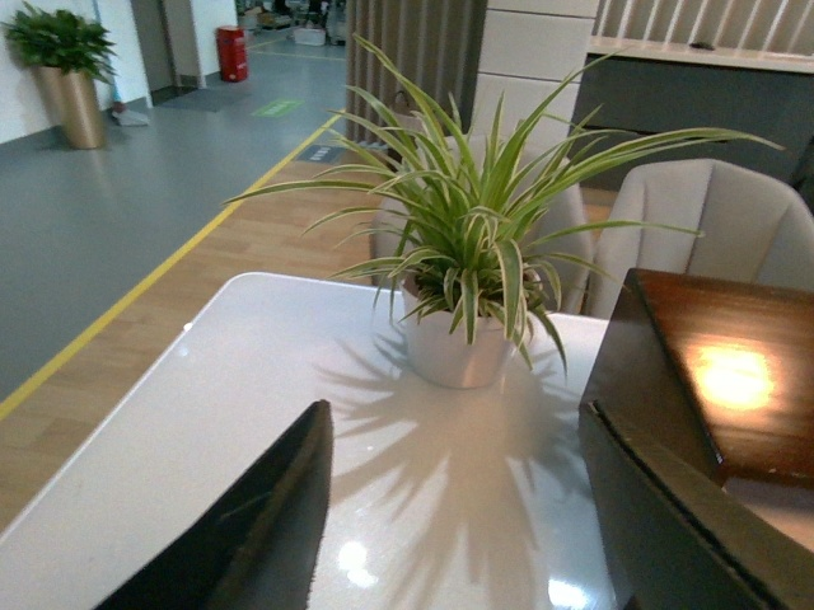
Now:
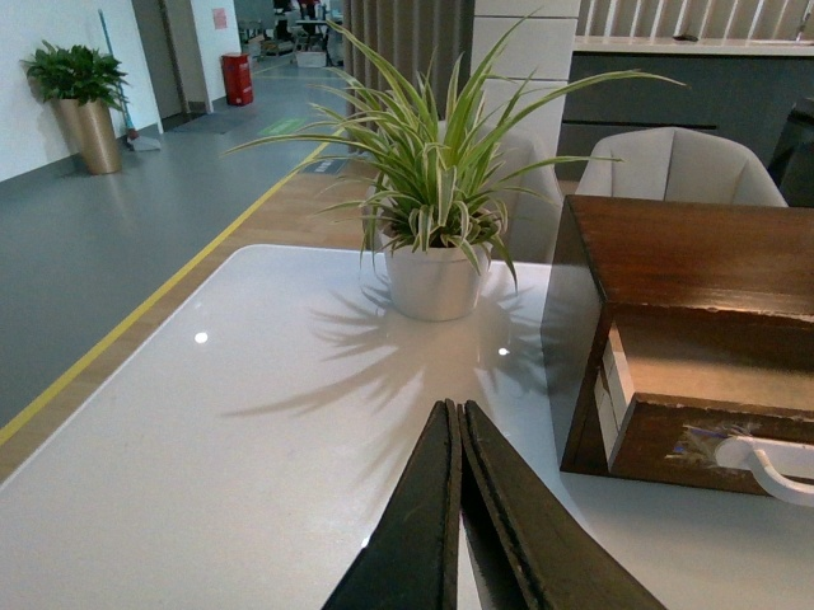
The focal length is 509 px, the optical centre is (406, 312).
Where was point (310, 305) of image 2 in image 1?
[316, 359]
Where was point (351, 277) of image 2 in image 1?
[362, 323]
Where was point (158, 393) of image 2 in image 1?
[136, 479]
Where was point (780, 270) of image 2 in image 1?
out of view
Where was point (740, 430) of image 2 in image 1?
out of view
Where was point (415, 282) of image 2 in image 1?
[441, 349]
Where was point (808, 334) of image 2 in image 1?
out of view
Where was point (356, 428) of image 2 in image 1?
[373, 541]
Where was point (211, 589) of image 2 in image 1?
out of view
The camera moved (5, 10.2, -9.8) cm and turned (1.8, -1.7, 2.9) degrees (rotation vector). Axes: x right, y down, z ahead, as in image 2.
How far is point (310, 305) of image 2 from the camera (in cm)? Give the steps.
In image 1: (316, 359)
Lens distortion: small
With the camera's turn undone = (316, 359) rotated by (-1.8, 1.7, -2.9) degrees = (334, 379)
Parallax in y = 379 - 305 = 74 px
Pixels from centre = 379 - 312 = 67 px
Depth = (focal length * move down - pixels from centre * move ahead) / parallax = (509 * 10.2 - 67 * (-9.8)) / 74 = (5191.8 - (-656.6)) / 74 = 5848.4 / 74 = 79.0 cm
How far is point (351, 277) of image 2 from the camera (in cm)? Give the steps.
In image 1: (362, 323)
Lens distortion: small
With the camera's turn undone = (362, 323) rotated by (-1.8, 1.7, -2.9) degrees = (378, 341)
Parallax in y = 341 - 277 = 64 px
Pixels from centre = 341 - 312 = 29 px
Depth = (focal length * move down - pixels from centre * move ahead) / parallax = (509 * 10.2 - 29 * (-9.8)) / 64 = (5191.8 - (-284.2)) / 64 = 5476 / 64 = 85.6 cm
